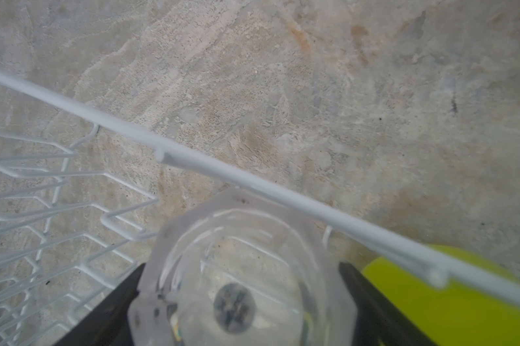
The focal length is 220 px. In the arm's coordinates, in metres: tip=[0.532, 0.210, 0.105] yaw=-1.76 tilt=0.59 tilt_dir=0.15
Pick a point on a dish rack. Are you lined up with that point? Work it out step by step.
Dish rack: at (14, 304)
Where the gripper would land: (266, 227)
Error right in the picture ~ -0.267 m
Error up in the picture ~ -0.088 m
Picture right, in the arm's axes = (cos(yaw), sin(yaw)) = (cos(-1.76), sin(-1.76)) = (-0.188, -0.982)
Picture up, in the arm's axes = (-sin(yaw), cos(yaw)) = (0.982, -0.188)
Move = error right * picture right + error up * picture up = -0.267 * (-0.188, -0.982) + (-0.088) * (0.982, -0.188) = (-0.036, 0.279) m
Target = tip + move = (0.532, 0.210) + (-0.036, 0.279) = (0.496, 0.489) m
Distance to move = sqrt((-0.036)**2 + 0.279**2) = 0.281 m
Lined up (within 0.02 m)? 0.281 >= 0.02, so no
